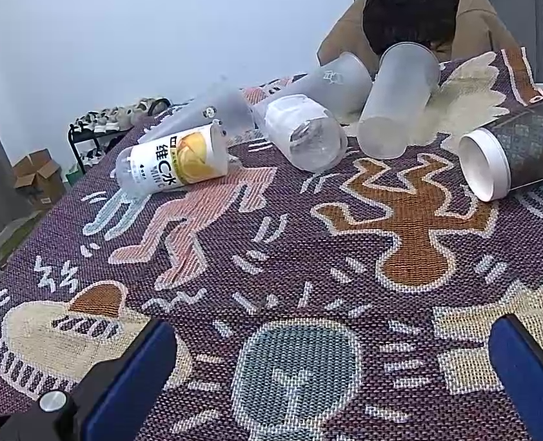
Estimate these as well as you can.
1. How much more depth does the spot at 276,104 have than the spot at 462,303? I need it in cm. Format: JSON
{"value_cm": 22.0}
2. What's the straight distance from the spot at 462,303 over to the spot at 43,76? I need it in cm. Format: JSON
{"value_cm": 267.3}
3. Along the viewing direction, how far away is the spot at 191,35? I need it in cm. Format: JSON
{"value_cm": 182.5}
4. Find the real distance, not the image one, between the spot at 276,104 and the spot at 216,240. I need it in cm. Format: JSON
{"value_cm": 18.5}
5. What distance is there between the spot at 481,238 and the spot at 191,35? I need it in cm. Format: JSON
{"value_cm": 190.3}
6. Can you see whether the spot at 43,76 or the spot at 481,238 is farther from the camera? Format: JSON
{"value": "spot at 43,76"}
7. Pick the nearer of the spot at 177,192 and the spot at 216,240. Format: JSON
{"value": "spot at 216,240"}
